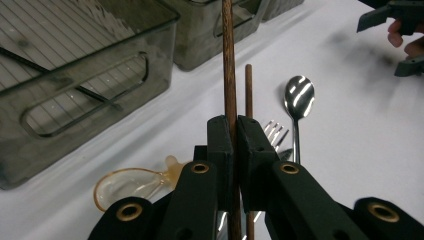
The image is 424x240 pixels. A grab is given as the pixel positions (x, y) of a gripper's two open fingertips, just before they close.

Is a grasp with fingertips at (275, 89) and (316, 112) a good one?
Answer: Yes

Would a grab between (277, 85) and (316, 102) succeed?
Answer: Yes

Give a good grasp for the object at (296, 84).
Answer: [[273, 87], [318, 112]]

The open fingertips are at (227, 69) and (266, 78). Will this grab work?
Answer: Yes

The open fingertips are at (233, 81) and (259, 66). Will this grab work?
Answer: No

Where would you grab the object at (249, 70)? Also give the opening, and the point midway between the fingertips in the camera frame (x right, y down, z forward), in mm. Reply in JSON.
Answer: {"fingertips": [[229, 75], [263, 82]], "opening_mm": 41, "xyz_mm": [40, -48, 249]}

